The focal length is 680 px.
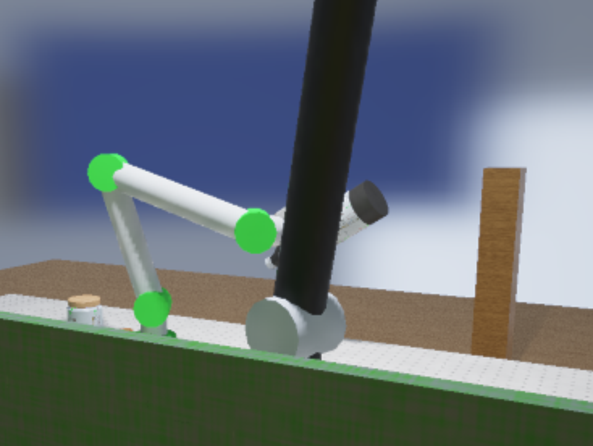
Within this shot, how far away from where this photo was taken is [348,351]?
1.56m

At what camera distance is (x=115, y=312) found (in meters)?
1.89

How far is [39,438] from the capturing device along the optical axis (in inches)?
21.52

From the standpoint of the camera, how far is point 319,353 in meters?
1.06

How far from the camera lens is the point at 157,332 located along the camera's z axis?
1.51 m

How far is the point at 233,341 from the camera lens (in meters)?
1.61

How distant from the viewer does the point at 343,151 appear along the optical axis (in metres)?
0.99

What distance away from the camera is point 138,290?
150.1 centimetres

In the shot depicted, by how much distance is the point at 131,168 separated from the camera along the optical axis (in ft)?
4.77
